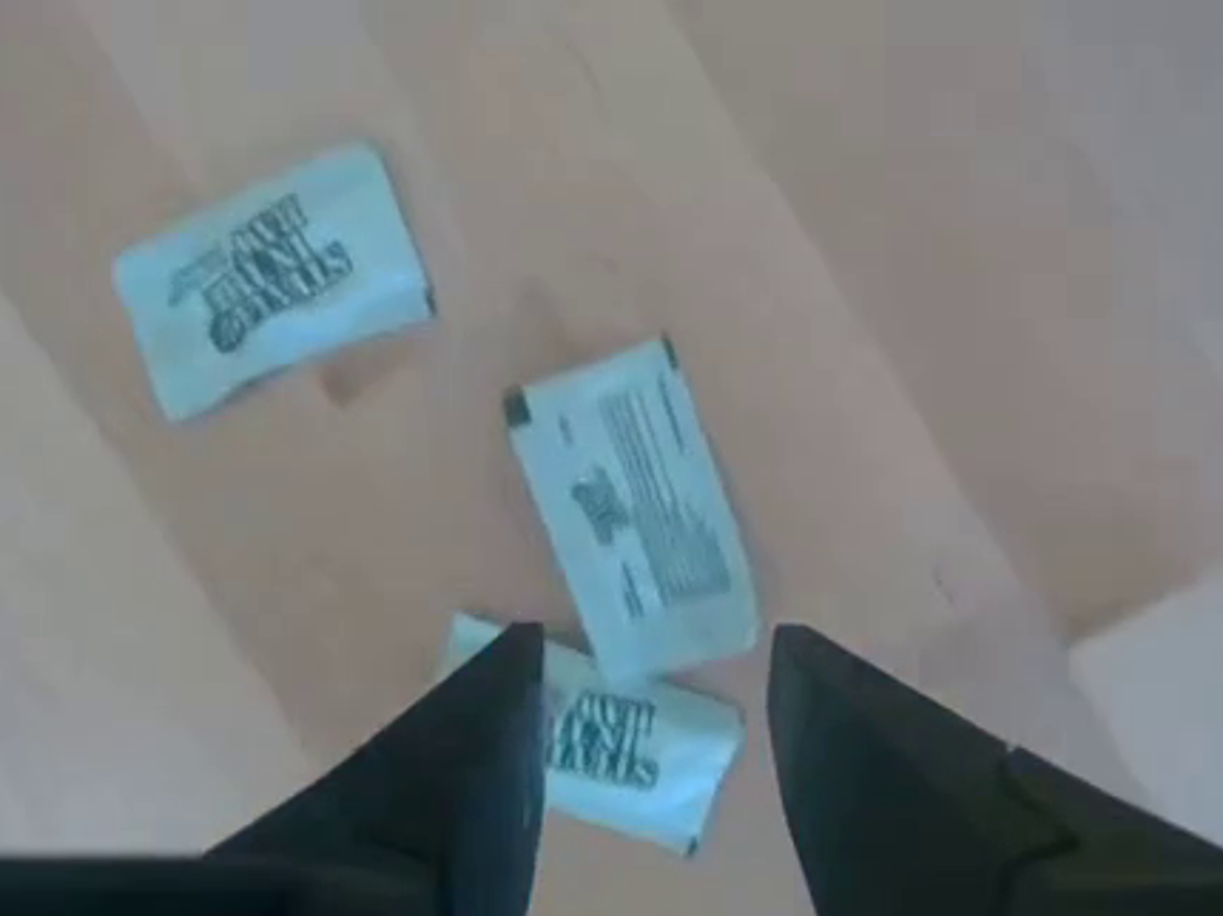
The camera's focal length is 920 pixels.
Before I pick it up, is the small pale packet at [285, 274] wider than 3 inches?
nope
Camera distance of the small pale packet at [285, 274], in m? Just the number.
0.177
